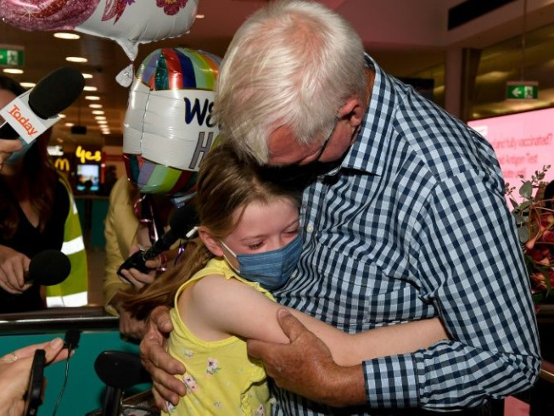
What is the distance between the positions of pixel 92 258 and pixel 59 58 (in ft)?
11.1

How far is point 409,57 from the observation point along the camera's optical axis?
35.8ft

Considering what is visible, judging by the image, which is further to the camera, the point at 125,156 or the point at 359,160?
the point at 125,156

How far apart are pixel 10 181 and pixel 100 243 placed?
11308 mm

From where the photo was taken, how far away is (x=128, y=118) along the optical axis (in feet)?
6.27

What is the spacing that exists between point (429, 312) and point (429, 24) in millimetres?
9086

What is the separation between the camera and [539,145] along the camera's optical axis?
7313 mm

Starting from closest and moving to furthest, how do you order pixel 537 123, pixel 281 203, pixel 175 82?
1. pixel 281 203
2. pixel 175 82
3. pixel 537 123

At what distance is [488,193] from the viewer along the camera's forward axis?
122 centimetres

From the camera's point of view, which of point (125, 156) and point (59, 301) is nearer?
point (125, 156)

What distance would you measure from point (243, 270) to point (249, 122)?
1.46 ft

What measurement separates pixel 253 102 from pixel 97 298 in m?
6.09

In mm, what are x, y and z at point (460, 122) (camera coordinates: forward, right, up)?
(1402, 372, 173)

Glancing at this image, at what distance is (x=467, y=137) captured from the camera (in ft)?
4.33

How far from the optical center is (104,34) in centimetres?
196

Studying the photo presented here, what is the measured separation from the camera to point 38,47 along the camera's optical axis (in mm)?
10501

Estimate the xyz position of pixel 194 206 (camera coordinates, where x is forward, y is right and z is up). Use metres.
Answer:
(1.72, -0.20, 0.00)

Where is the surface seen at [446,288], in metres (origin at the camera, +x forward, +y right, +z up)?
(1.24, 0.30, -0.14)

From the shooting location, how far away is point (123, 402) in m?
1.99

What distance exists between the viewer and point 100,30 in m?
1.93

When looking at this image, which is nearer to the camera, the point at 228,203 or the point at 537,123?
the point at 228,203

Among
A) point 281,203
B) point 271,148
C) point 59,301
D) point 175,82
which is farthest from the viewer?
point 59,301

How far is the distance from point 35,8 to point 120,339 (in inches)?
43.0
